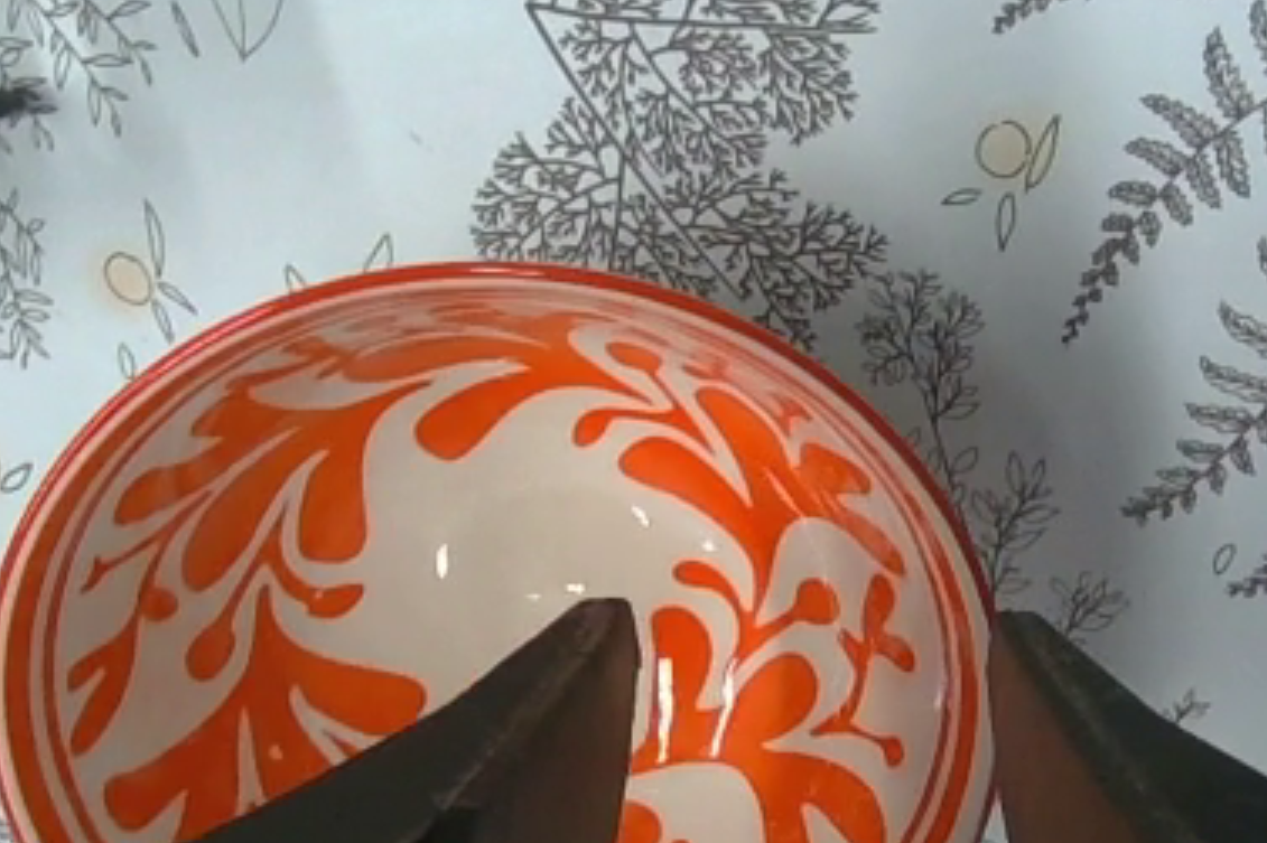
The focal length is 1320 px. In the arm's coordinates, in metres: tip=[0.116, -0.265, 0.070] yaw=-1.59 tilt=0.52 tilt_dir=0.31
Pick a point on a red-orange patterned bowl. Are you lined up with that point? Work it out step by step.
Red-orange patterned bowl: at (378, 565)
Going straight down, the gripper lands at: (842, 554)
Error right in the picture ≈ -0.065 m
Error up in the picture ≈ -0.007 m
Picture right, in the arm's axes = (cos(yaw), sin(yaw)) = (cos(-1.59), sin(-1.59)) = (-0.019, -1.000)
Picture up, in the arm's axes = (-sin(yaw), cos(yaw)) = (1.000, -0.019)
Move = error right × picture right + error up × picture up = -0.065 × (-0.019, -1.000) + (-0.007) × (1.000, -0.019) = (-0.006, 0.065) m
New position = tip + move = (0.116, -0.265) + (-0.006, 0.065) = (0.110, -0.200) m
Distance to move = √((-0.006)² + 0.065²) = 0.065 m
Lined up (within 0.02 m)? 0.065 ≥ 0.02, so no
